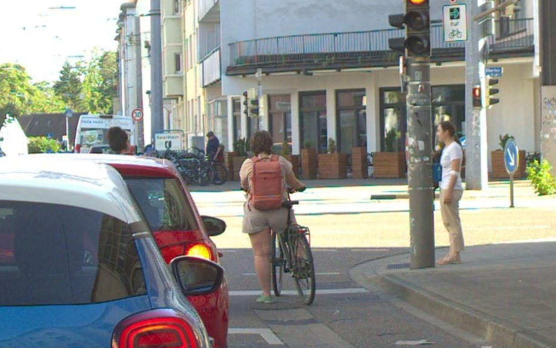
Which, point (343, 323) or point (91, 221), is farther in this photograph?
point (343, 323)

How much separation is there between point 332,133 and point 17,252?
68.5 metres

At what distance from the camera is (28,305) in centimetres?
562

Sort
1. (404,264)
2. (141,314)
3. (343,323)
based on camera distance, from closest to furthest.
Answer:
1. (141,314)
2. (343,323)
3. (404,264)

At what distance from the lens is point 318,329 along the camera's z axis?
18.0 m

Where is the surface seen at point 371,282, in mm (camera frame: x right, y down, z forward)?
(1024, 1176, 22770)

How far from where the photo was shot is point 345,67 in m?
68.6

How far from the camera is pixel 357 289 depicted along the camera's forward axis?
71.9ft

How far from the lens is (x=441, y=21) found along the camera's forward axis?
7452cm

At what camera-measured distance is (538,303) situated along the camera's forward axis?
17.7 metres

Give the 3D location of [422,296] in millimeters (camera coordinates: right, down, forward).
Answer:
(1403, 1186, 20444)

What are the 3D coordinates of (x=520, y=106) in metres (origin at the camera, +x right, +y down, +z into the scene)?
(7.82, -2.17, 67.77)

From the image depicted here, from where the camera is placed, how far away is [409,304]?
2001cm

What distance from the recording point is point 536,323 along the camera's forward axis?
1586cm

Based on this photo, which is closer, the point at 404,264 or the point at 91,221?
the point at 91,221

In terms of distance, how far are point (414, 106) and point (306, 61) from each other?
13.2 ft

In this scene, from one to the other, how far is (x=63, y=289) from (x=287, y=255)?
1455 cm

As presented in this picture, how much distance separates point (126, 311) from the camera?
5.79 m

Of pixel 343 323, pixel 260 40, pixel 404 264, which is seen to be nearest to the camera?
pixel 343 323

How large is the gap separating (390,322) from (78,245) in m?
12.7

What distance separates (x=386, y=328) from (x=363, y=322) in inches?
37.0

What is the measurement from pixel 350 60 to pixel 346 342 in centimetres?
5121

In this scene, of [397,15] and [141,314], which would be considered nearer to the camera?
[141,314]
